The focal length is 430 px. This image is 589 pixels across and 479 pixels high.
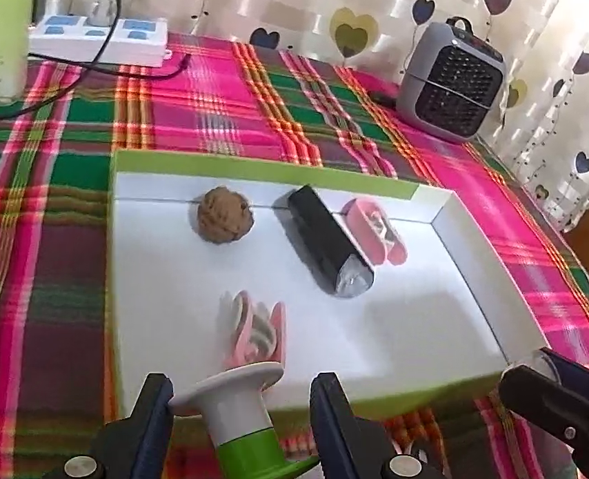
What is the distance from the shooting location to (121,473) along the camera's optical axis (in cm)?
6.6

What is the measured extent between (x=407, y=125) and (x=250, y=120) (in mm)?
222

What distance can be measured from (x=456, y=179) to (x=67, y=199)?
0.366 meters

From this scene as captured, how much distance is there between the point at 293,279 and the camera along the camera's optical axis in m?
0.232

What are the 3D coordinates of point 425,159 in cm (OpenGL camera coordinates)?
(13.7, 8.4, -42.5)

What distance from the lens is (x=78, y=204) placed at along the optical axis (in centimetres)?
21.4

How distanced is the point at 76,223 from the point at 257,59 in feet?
1.128

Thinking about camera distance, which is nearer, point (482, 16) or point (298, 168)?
point (298, 168)

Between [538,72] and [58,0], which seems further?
[538,72]

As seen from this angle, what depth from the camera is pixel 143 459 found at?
0.072 m

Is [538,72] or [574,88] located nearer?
[538,72]

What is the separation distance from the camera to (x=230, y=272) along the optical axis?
0.719ft

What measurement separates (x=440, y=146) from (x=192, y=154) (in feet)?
1.142

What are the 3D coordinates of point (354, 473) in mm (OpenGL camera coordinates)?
(13, -45, -73)

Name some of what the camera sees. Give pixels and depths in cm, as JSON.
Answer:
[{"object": "green-rimmed white tray", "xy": [469, 237], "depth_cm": 29.3}, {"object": "power strip", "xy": [96, 40], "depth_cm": 33.2}, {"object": "green bottle", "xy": [3, 9], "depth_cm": 20.9}]

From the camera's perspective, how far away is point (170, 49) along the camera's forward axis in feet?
1.370

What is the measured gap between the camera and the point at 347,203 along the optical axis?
28.3 centimetres

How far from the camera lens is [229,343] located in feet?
0.618
